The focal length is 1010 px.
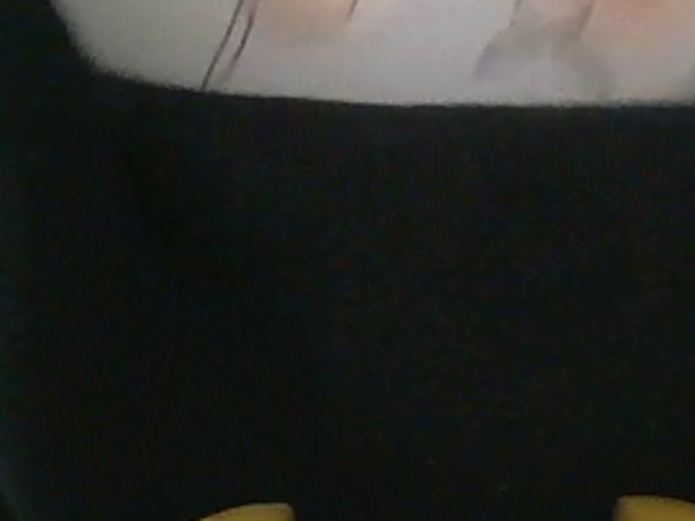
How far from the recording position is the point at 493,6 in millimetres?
85

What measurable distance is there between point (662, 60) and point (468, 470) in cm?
4.1

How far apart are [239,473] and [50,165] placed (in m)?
0.034

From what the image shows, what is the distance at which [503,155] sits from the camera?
0.289 ft

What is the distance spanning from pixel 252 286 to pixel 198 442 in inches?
0.64

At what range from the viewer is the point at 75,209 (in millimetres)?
96

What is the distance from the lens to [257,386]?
0.098 m

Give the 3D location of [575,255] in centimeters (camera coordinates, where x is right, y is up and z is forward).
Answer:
(2.0, 0.1, 8.8)

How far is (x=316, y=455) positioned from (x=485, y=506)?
1.7 cm

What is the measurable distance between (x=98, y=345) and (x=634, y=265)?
50 mm

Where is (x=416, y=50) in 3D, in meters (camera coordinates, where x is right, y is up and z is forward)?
(0.006, 0.019, 0.088)

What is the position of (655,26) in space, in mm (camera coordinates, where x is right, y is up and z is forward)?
(26, 20, 82)

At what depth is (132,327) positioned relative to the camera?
0.098m

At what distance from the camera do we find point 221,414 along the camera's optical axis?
0.100 m

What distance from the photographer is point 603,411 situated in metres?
0.089

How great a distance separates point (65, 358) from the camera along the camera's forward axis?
0.315 feet

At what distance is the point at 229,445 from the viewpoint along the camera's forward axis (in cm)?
10.0
